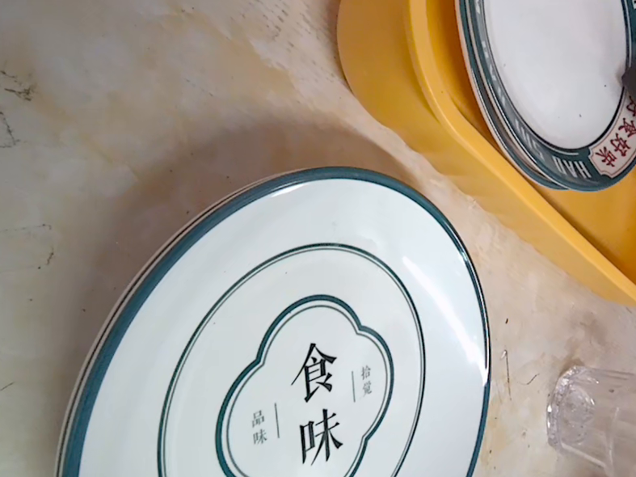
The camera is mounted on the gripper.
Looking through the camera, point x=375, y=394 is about 26.6 centimetres away.
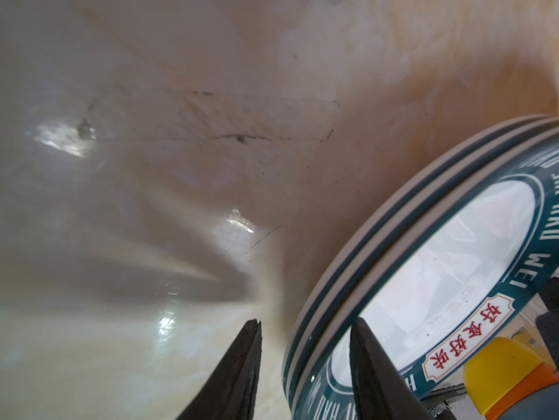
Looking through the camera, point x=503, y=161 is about 6.0 centimetres away.
